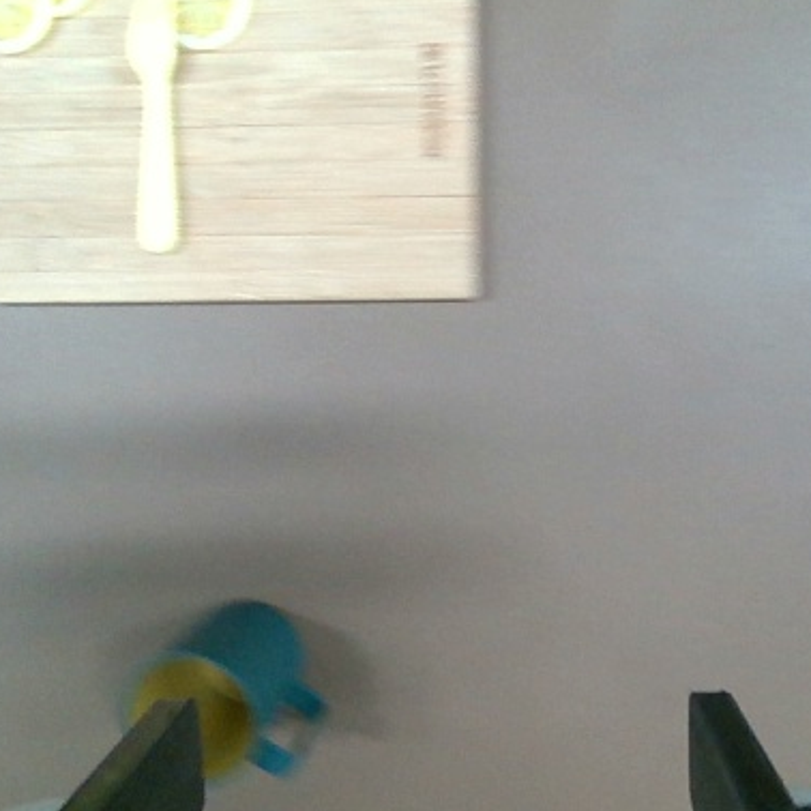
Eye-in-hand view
(1) Would moving the gripper 500 millimeters in its pointing direction leave it still before the bamboo cutting board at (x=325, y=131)? (Y/N)
Solution: N
(2) up or down, tool frame, gripper line to the handle at (x=159, y=198), how far
No need to be exact. Tell me briefly.
Solution: Target offset 146 millimeters up.
(3) In the gripper frame, how far must I translate up or down so I'm aligned with the bamboo cutting board? No need to be exact. Answer in a sentence.
Solution: I'd say 185 millimeters up.
(4) Work out how far the gripper fingertips are from the cup. No need to be exact. Tell me briefly.
Solution: Close to 362 millimeters.
(5) quick check: the bamboo cutting board left or right of the tool tip
Tell me briefly.
Solution: Going by the photo, left.
(6) Is the handle at (x=159, y=198) rightward of where the gripper currently is? (Y/N)
Solution: N
